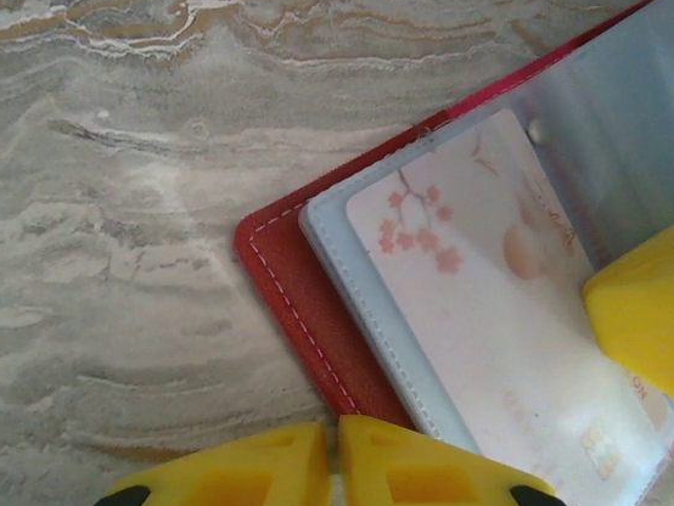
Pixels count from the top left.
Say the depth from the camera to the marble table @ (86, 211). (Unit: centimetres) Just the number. 8.3
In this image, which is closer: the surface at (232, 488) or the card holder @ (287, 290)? surface at (232, 488)
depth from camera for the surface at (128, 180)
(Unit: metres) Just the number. 0.086
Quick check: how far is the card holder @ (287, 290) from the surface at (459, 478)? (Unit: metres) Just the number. 0.044
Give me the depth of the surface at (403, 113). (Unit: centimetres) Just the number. 10.9
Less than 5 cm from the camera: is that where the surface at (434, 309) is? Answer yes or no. no
